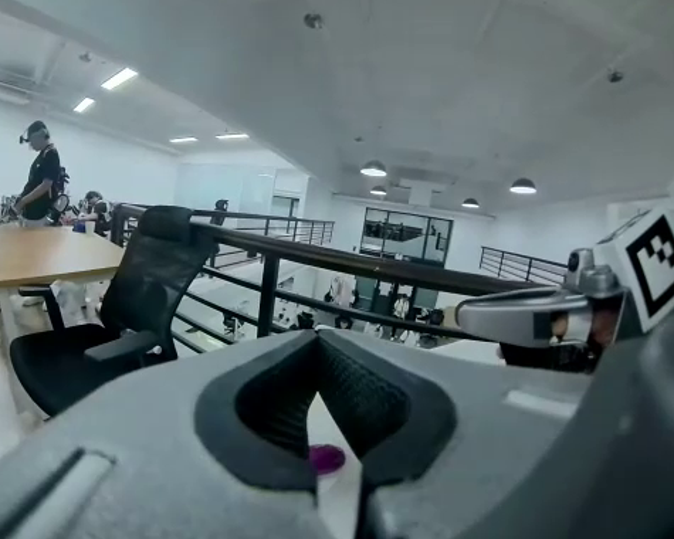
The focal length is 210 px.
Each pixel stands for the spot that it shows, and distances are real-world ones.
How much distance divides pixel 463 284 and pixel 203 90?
275.6cm

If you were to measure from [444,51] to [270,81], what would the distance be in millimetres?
2554

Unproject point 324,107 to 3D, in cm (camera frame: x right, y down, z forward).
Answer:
(-19.5, -313.5, 340.1)

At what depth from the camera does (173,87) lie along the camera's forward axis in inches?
47.47

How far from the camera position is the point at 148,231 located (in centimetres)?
82.2

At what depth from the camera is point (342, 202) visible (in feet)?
25.772

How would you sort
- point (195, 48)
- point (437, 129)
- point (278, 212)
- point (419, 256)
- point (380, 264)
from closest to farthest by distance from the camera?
point (380, 264), point (195, 48), point (437, 129), point (278, 212), point (419, 256)

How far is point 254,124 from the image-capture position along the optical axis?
2.463m

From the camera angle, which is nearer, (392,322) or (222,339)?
(392,322)

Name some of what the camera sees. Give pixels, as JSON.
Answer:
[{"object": "eggplant", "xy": [328, 458]}]

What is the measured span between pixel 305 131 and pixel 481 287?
13.746ft

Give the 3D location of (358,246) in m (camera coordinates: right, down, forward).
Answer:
(0.835, -0.897, 8.308)

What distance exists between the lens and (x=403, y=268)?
2.523 ft

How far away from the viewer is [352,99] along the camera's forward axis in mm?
3230

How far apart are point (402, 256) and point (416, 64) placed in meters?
6.821

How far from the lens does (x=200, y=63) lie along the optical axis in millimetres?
1246

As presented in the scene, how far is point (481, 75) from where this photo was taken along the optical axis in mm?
2181

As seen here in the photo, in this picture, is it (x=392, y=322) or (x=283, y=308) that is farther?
(x=283, y=308)
